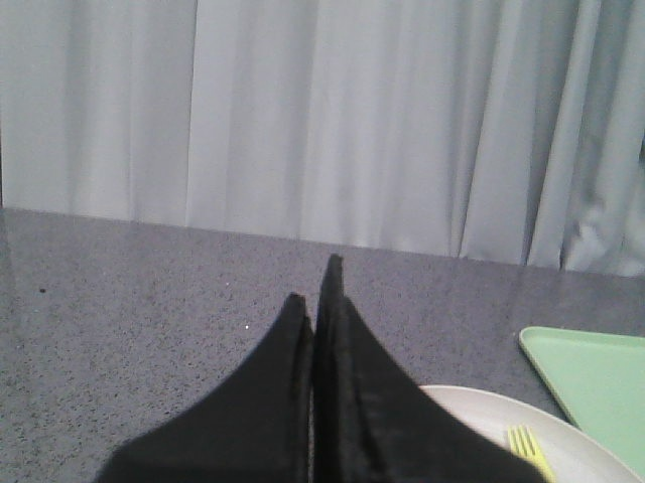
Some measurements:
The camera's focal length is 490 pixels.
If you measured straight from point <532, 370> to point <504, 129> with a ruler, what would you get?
around 0.362 m
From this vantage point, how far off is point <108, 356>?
around 0.459 m
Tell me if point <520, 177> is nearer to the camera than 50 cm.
no
